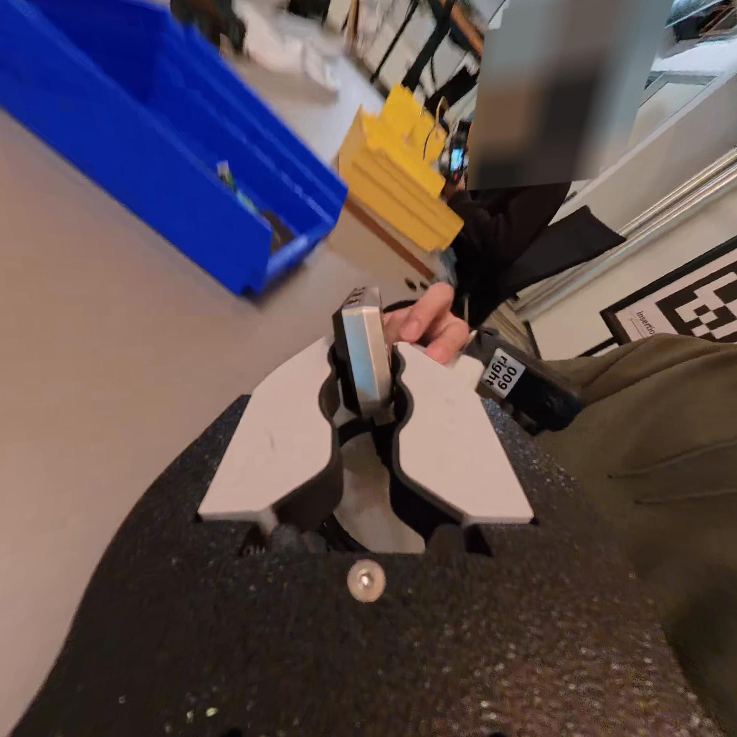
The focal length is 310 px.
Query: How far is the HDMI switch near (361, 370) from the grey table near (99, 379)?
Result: 22.6 centimeters
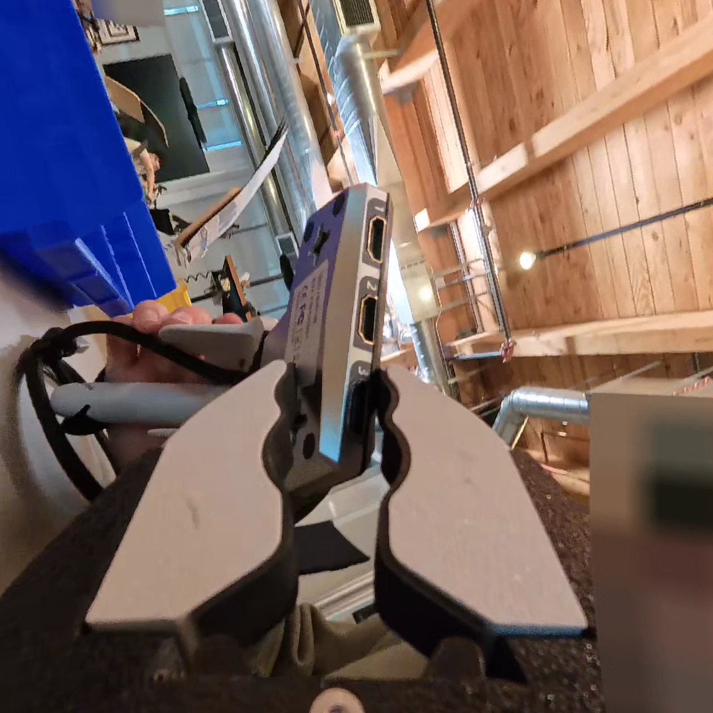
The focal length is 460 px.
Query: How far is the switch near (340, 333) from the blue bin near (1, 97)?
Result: 31.8 centimeters
